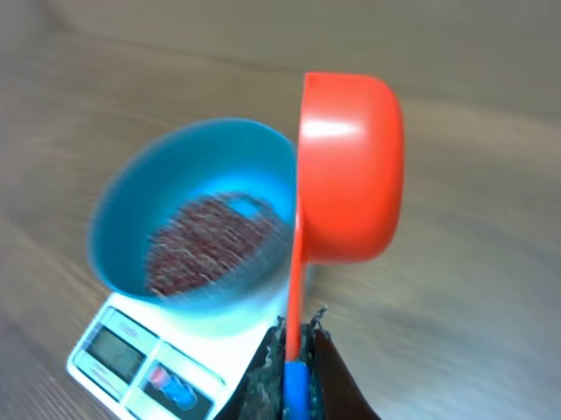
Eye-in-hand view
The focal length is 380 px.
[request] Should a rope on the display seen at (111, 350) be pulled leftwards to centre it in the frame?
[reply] no
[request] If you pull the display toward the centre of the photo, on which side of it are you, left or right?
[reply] right
